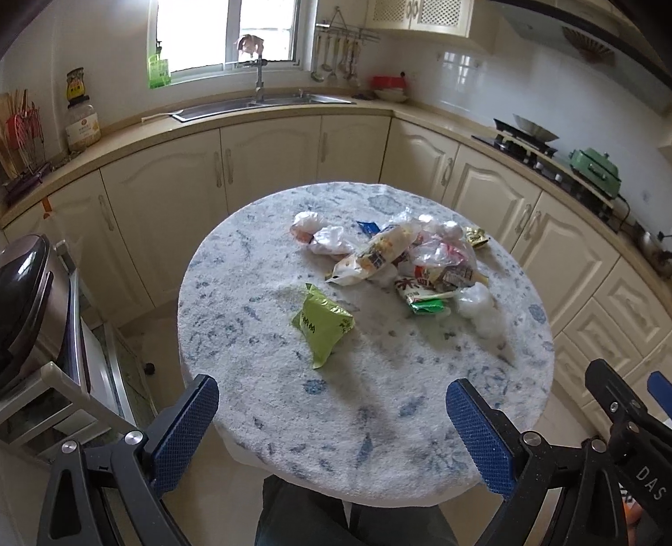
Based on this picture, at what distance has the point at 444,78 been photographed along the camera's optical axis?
1346mm

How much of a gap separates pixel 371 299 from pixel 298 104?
0.989 meters

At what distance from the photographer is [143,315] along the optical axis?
101.0 centimetres

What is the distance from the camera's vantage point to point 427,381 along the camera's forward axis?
0.268 meters

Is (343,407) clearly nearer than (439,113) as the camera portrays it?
Yes

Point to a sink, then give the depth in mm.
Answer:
(259, 101), 1116 mm

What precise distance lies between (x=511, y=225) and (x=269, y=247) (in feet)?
3.261

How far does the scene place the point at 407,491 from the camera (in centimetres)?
17.9

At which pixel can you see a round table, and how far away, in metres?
(286, 411), 0.230 metres

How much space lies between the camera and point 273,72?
120.3 cm

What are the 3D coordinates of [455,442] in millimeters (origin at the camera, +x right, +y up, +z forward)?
(121, -165, 217)

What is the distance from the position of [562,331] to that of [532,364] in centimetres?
90.5

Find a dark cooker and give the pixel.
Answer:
(16, 301)

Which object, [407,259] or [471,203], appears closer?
[407,259]

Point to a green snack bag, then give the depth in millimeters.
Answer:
(324, 323), 257 millimeters

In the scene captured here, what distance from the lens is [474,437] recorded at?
78mm

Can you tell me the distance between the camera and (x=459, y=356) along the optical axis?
0.965 ft

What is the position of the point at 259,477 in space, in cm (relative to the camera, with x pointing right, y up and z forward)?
(-24.4, -63.7, 66.8)

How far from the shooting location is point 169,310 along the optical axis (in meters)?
1.067

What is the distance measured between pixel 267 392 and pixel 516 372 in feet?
0.994

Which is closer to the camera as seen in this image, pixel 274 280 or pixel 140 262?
pixel 274 280
